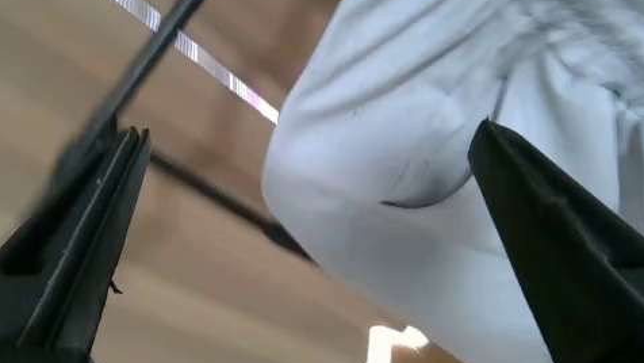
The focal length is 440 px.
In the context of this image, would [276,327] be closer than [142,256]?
No

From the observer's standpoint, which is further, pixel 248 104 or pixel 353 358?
pixel 353 358

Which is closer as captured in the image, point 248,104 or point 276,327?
point 248,104

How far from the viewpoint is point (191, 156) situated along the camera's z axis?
0.83 metres

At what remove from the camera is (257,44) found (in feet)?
2.62

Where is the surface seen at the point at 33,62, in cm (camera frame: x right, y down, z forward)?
(-44.0, -18.0, 61.8)

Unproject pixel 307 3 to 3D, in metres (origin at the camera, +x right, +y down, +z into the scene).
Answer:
(-0.028, -0.328, 0.798)

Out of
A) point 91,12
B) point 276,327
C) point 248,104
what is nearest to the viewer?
point 91,12

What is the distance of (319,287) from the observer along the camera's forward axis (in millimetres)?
1142

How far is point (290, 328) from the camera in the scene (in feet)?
3.77

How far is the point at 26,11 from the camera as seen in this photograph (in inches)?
23.46

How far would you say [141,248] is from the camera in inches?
32.55

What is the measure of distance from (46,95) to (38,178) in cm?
13.8

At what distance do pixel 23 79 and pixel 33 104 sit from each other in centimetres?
4.1

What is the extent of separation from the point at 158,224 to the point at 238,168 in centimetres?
19.5

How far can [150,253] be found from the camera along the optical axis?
84.7 cm

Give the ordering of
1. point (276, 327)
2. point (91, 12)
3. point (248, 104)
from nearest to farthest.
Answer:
point (91, 12)
point (248, 104)
point (276, 327)

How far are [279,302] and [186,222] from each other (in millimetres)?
350

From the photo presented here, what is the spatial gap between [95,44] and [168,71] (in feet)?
0.40

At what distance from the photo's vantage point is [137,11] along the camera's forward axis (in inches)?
25.33

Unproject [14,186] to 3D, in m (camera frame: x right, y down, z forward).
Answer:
(-0.488, 0.008, 0.649)

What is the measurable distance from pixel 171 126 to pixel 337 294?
641 millimetres

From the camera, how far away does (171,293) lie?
2.956ft
